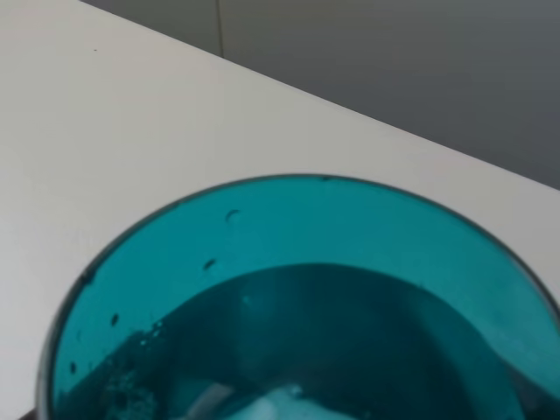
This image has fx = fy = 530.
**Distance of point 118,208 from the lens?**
About 23.2 cm.

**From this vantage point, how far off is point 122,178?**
About 24.8 cm.

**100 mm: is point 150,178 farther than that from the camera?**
Yes.

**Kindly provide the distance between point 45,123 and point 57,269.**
About 11.2 cm.

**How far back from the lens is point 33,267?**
About 21.1 cm.

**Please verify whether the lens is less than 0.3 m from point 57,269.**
Yes.

